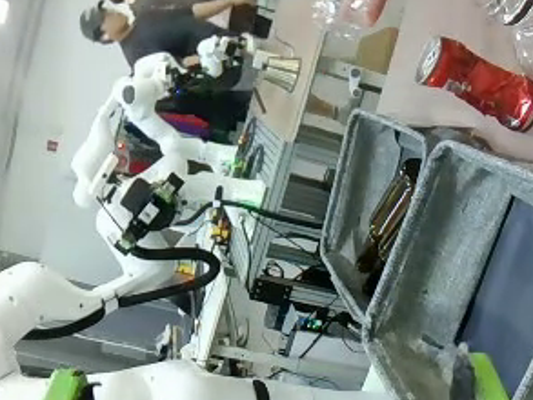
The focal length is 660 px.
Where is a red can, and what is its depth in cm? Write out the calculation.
Position in the image: (481, 82)
Opposite edges: (469, 107), (492, 61)
Size in the image = sqrt((492 - 469)**2 + (107 - 61)**2) = 51 px
Actual size ~ 5.1 cm
Depth = focal length * actual size / size in the image = 660 * 5.1 / 51 = 66.0 cm
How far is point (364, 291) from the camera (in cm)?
82.8
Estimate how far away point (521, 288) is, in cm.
57.4
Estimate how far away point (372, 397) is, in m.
1.035
